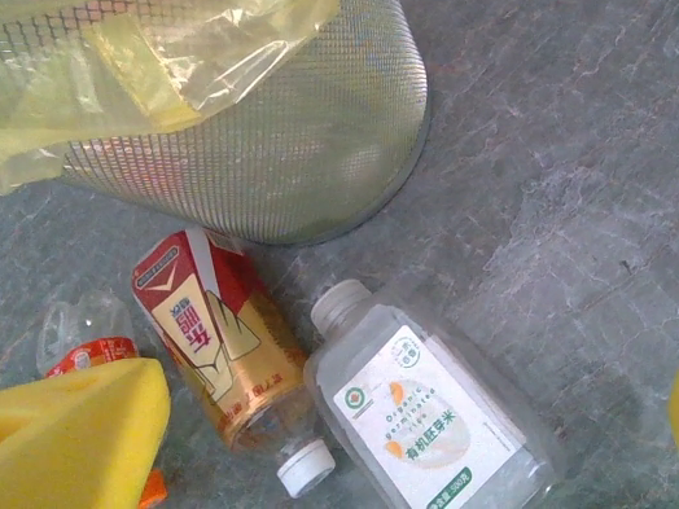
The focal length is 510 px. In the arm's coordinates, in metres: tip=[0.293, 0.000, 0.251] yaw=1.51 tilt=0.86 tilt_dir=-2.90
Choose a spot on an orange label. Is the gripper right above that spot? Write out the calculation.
Orange label: pixel (105, 350)
Going straight down, the gripper lands at: (545, 382)
Error right in the picture ≈ -0.292 m
Error up in the picture ≈ 0.019 m
Picture right, in the arm's axes = (cos(yaw), sin(yaw)) = (cos(1.51), sin(1.51)) = (0.061, 0.998)
Picture up, in the arm's axes = (-sin(yaw), cos(yaw)) = (-0.998, 0.061)
Move = error right * picture right + error up * picture up = -0.292 * (0.061, 0.998) + 0.019 * (-0.998, 0.061) = (-0.037, -0.290) m
Goal = tip + move = (0.293, 0.000) + (-0.037, -0.290) = (0.256, -0.290) m
Distance to move = sqrt((-0.037)^2 + (-0.290)^2) = 0.292 m
Lined up (within 0.02 m)? 0.292 >= 0.02, so no
